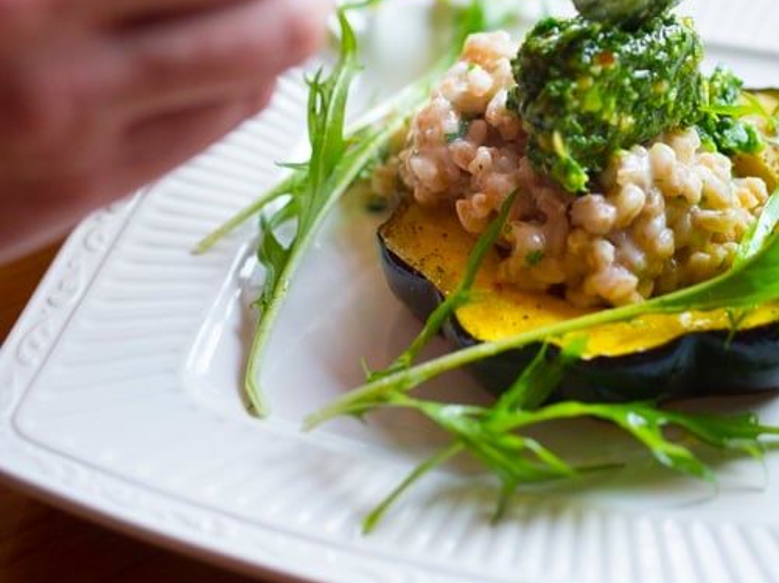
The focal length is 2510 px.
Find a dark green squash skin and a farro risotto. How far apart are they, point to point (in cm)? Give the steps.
Dark green squash skin: at (653, 364), depth: about 55.0 cm
Farro risotto: at (558, 226), depth: about 56.6 cm
Difference in the image plane: about 3.5 cm
Depth difference = 56.6 - 55.0 = 1.6 cm
Straight-line distance = sqrt(difference in the image plane^2 + depth difference^2) = sqrt(3.5^2 + 1.6^2) = 3.8 cm
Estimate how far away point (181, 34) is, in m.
0.467
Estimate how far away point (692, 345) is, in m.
0.553
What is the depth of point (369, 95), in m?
0.682
